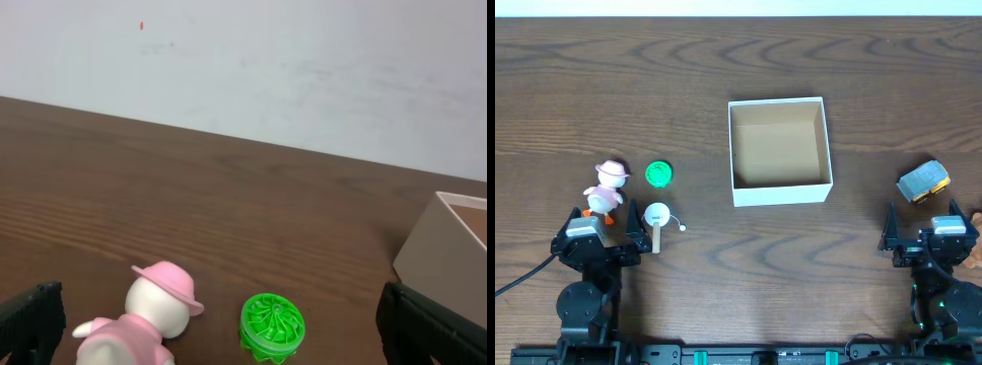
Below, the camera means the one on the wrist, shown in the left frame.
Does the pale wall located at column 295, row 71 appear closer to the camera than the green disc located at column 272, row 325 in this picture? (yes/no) no
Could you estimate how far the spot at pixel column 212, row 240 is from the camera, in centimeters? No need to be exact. 36 cm
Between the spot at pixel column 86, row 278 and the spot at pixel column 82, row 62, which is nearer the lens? the spot at pixel column 86, row 278
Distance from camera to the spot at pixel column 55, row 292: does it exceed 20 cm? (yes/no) no
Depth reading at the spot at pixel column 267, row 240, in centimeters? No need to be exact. 38 cm
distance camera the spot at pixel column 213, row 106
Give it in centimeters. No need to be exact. 58 cm
